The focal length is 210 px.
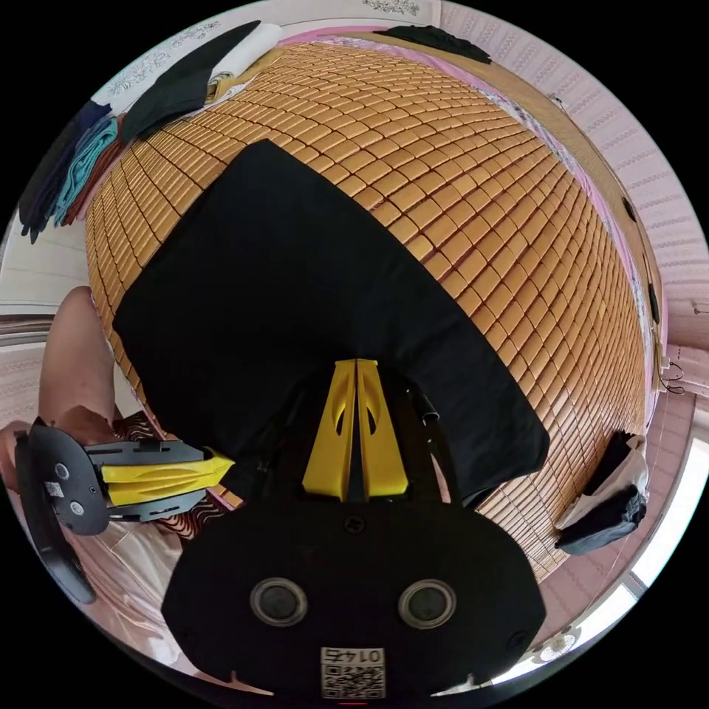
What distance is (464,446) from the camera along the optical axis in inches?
8.07

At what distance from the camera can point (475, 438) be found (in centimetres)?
20.4
